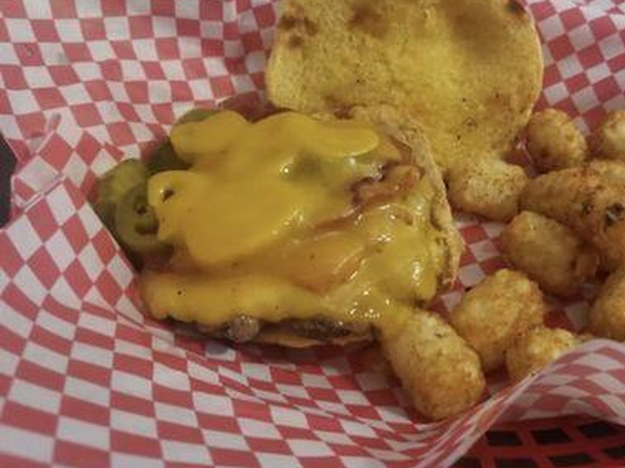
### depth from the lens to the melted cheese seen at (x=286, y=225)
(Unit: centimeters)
46.1

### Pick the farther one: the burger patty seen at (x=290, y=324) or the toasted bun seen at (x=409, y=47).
toasted bun

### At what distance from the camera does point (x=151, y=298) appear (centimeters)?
46.5

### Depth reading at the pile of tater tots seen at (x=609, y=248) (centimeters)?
48.9

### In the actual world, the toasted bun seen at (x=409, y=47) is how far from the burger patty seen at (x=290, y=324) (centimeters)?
15.6

